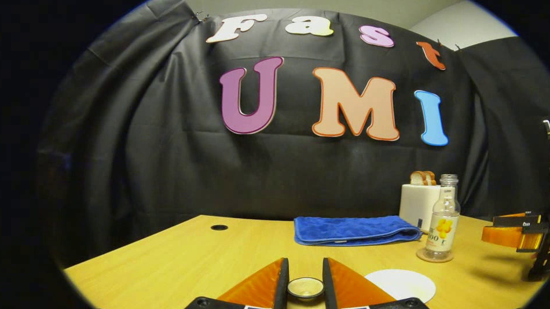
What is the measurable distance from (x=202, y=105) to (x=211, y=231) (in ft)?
1.71

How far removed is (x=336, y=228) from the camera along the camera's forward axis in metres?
0.42

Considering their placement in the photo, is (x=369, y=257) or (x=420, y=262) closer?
(x=420, y=262)

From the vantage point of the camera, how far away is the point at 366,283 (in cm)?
7.8

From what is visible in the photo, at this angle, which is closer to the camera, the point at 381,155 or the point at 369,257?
the point at 369,257

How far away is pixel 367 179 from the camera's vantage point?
22.78 inches

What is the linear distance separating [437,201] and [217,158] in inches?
26.23

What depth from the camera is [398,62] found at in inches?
24.50

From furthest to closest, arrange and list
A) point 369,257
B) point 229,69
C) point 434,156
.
point 229,69 > point 434,156 > point 369,257

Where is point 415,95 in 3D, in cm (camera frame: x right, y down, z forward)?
(57.3, -31.6, 58.9)

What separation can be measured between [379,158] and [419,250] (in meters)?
0.40

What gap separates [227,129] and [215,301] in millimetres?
660

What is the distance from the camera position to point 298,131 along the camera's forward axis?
24.79 inches

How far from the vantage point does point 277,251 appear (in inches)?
13.30

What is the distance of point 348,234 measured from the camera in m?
0.38

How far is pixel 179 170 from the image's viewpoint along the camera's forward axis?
628 mm

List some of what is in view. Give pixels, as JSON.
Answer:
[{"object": "teacup lid", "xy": [305, 287]}]

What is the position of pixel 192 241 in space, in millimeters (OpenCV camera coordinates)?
(-203, 217, 358)
